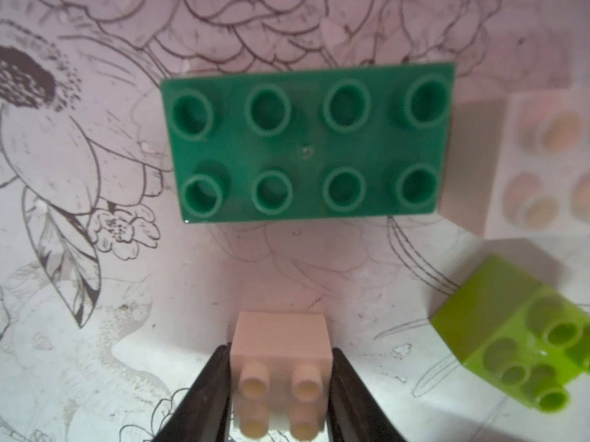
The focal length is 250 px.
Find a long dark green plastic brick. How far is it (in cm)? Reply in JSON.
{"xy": [322, 143], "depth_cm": 5.6}
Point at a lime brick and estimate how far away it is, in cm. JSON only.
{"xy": [512, 328], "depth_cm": 7.1}
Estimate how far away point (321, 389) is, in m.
0.07
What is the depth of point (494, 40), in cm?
6.6
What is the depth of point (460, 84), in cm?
7.0
